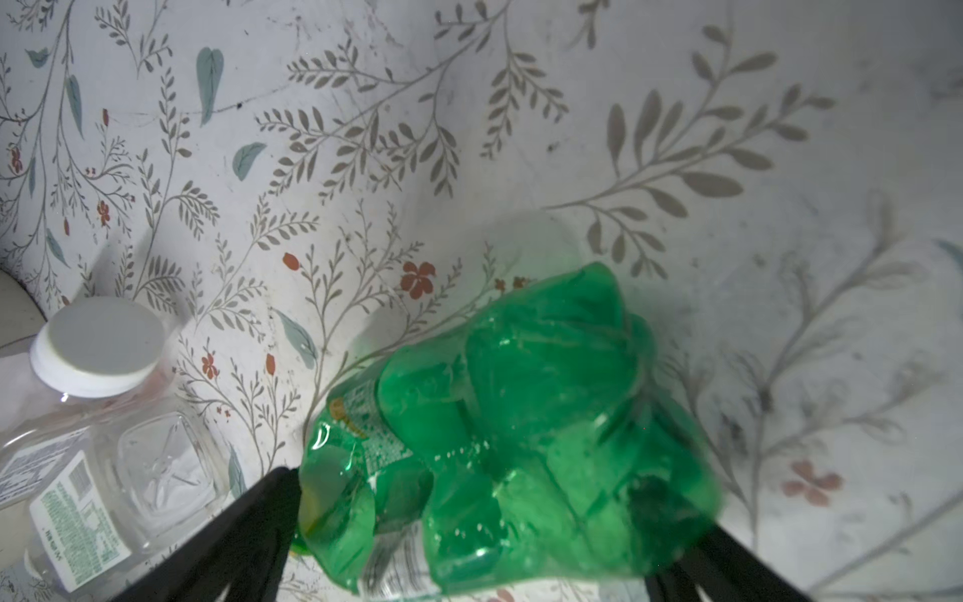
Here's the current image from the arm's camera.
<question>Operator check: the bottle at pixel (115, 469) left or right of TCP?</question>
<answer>left</answer>
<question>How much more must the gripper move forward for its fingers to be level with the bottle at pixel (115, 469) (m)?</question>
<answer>0.042 meters</answer>
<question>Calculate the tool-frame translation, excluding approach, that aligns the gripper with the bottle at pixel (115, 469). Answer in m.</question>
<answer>left: 0.164 meters, then down: 0.049 meters</answer>
